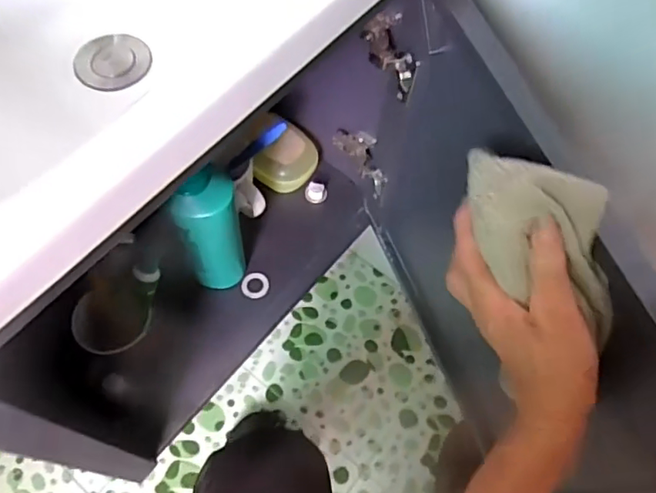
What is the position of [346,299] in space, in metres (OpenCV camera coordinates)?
(0.033, 0.097, 1.035)

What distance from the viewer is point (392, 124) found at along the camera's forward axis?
60.9 centimetres

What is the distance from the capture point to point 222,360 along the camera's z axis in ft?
2.278

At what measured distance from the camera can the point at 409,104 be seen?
20.84 inches

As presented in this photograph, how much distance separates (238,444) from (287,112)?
44.6cm

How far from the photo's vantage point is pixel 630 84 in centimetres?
46.9

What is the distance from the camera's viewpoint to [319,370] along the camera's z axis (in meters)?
0.977

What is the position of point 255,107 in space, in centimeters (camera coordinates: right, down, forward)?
(-4.1, -7.9, 31.9)

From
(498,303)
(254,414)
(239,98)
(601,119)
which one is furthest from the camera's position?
(254,414)

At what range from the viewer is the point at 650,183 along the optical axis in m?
0.504

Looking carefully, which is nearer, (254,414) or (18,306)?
(18,306)

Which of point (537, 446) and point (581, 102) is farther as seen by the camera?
point (581, 102)

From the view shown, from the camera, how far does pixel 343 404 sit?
934 millimetres

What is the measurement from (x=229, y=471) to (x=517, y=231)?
0.990 feet

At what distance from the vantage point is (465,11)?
41.4cm

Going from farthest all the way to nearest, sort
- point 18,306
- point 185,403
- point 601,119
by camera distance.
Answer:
point 185,403, point 601,119, point 18,306

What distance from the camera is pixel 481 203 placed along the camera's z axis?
360mm

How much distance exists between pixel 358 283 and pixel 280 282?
339 mm

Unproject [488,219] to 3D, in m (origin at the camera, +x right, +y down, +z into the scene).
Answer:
(0.103, -0.017, 0.358)

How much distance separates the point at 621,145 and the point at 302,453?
38.9cm

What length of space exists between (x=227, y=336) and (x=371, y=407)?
1.103ft

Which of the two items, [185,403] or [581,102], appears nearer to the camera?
[581,102]

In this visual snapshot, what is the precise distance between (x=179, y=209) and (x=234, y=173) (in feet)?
0.544
